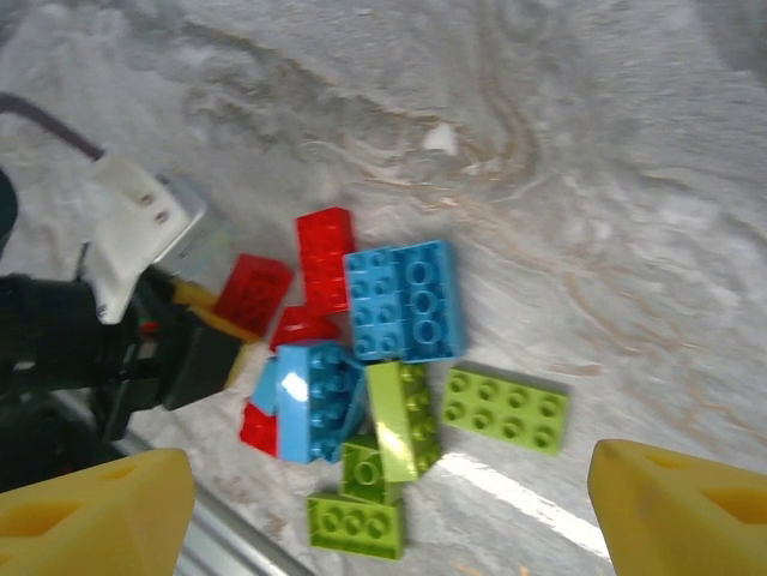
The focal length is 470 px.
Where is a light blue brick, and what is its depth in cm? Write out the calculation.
Position in the image: (265, 395)
Opposite edges: (263, 366), (263, 412)
Span in the image = 412 - 366 = 46 px
True span: about 2.8 cm
Depth = focal length * true span / span in the image = 470 * 2.8 / 46 = 28.6 cm
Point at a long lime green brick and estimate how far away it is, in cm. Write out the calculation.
Position in the image: (499, 408)
Opposite edges: (445, 395), (563, 426)
Span in the image = sqrt((563 - 445)^2 + (426 - 395)^2) = 122 px
True span: about 6.3 cm
Depth = focal length * true span / span in the image = 470 * 6.3 / 122 = 24.3 cm
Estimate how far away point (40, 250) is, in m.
0.461
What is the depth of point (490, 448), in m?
0.260
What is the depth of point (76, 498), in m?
0.070
